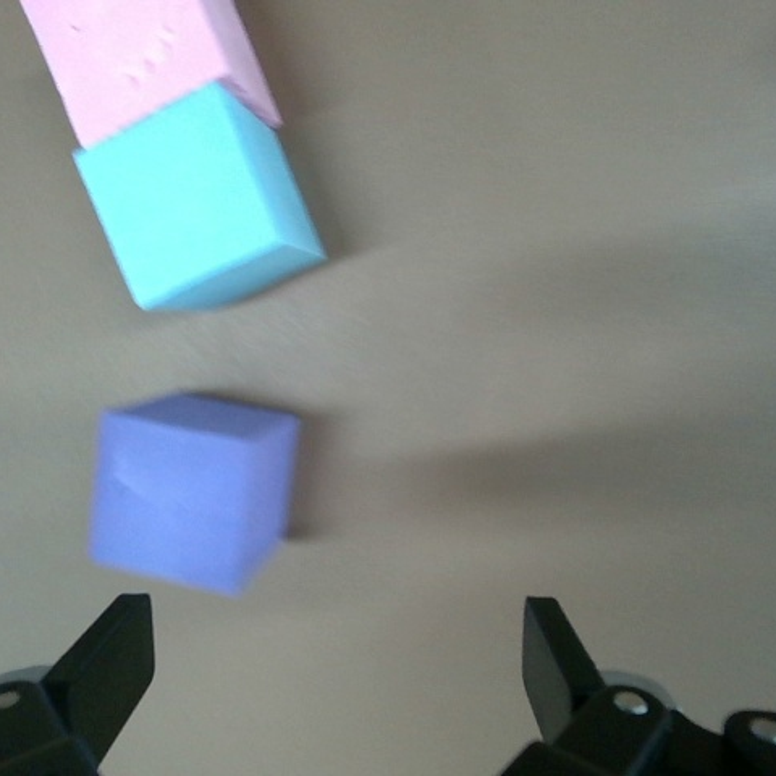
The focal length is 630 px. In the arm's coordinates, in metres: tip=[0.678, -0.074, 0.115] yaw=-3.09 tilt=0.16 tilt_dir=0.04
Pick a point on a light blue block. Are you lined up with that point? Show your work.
Light blue block: at (198, 201)
Going straight down, the gripper lands at: (396, 512)
Error right in the picture ≈ -0.058 m
Error up in the picture ≈ 0.125 m
Picture right, in the arm's axes = (cos(yaw), sin(yaw)) = (cos(-3.09), sin(-3.09)) = (-0.999, -0.052)
Picture up, in the arm's axes = (-sin(yaw), cos(yaw)) = (0.052, -0.999)
Move = error right × picture right + error up × picture up = -0.058 × (-0.999, -0.052) + 0.125 × (0.052, -0.999) = (0.064, -0.122) m
Target = tip + move = (0.678, -0.074) + (0.064, -0.122) = (0.742, -0.196) m
Length of the move = √(0.064² + (-0.122)²) = 0.138 m
Lined up (within 0.02 m)? 0.138 ≥ 0.02, so no
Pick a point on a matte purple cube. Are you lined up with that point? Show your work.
Matte purple cube: at (194, 476)
Going straight down, the gripper lands at: (396, 512)
Error right in the picture ≈ -0.066 m
Error up in the picture ≈ 0.028 m
Picture right, in the arm's axes = (cos(yaw), sin(yaw)) = (cos(-3.09), sin(-3.09)) = (-0.999, -0.052)
Picture up, in the arm's axes = (-sin(yaw), cos(yaw)) = (0.052, -0.999)
Move = error right × picture right + error up × picture up = -0.066 × (-0.999, -0.052) + 0.028 × (0.052, -0.999) = (0.067, -0.025) m
Target = tip + move = (0.678, -0.074) + (0.067, -0.025) = (0.745, -0.099) m
Length of the move = √(0.067² + (-0.025)²) = 0.072 m
Lined up (within 0.02 m)? 0.072 ≥ 0.02, so no
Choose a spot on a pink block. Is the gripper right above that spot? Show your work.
Pink block: at (125, 57)
Going straight down, the gripper lands at: (396, 512)
Error right in the picture ≈ -0.084 m
Error up in the picture ≈ 0.178 m
Picture right, in the arm's axes = (cos(yaw), sin(yaw)) = (cos(-3.09), sin(-3.09)) = (-0.999, -0.052)
Picture up, in the arm's axes = (-sin(yaw), cos(yaw)) = (0.052, -0.999)
Move = error right × picture right + error up × picture up = -0.084 × (-0.999, -0.052) + 0.178 × (0.052, -0.999) = (0.093, -0.173) m
Target = tip + move = (0.678, -0.074) + (0.093, -0.173) = (0.771, -0.247) m
Length of the move = √(0.093² + (-0.173)²) = 0.196 m
Lined up (within 0.02 m)? 0.196 ≥ 0.02, so no
